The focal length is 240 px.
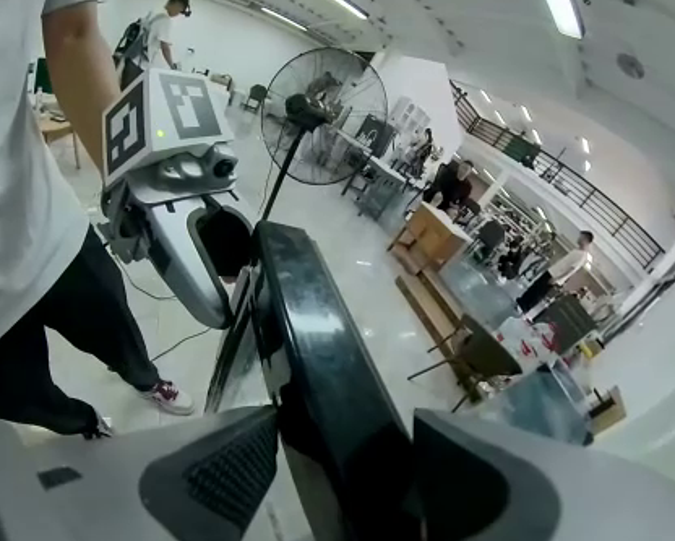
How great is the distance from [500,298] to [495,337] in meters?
1.776

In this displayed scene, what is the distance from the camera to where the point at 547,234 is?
15.068 ft

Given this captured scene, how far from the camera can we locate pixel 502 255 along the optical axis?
3917 millimetres

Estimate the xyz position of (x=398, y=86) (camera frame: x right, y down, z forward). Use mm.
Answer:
(1142, -3559, 4087)

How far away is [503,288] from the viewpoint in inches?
149.21

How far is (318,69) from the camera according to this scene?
112.2cm

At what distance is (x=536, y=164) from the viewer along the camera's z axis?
5.154 meters

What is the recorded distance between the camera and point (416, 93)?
431.8 centimetres

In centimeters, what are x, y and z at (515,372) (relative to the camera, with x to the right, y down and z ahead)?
(104.7, 58.9, 117.1)

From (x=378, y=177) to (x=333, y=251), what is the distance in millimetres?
1609

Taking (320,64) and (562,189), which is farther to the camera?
(562,189)

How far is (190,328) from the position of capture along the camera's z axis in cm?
114.0

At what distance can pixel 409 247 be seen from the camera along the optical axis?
9.872 ft

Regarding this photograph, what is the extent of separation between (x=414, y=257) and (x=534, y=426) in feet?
7.137

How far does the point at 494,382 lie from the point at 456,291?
49.42 inches

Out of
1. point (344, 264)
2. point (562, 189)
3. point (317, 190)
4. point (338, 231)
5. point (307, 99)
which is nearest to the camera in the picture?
point (307, 99)

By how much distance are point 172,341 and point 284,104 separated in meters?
1.302

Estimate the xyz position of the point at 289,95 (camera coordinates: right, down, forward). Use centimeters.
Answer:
(-25.5, -92.9, 114.7)

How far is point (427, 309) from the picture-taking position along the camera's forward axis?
7.447 feet

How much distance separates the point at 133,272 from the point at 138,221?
4.787 feet

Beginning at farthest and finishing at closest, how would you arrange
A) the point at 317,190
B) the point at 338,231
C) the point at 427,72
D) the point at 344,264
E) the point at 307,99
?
the point at 427,72, the point at 317,190, the point at 338,231, the point at 344,264, the point at 307,99

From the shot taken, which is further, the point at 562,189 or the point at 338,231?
the point at 562,189

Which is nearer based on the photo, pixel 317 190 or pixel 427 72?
pixel 317 190
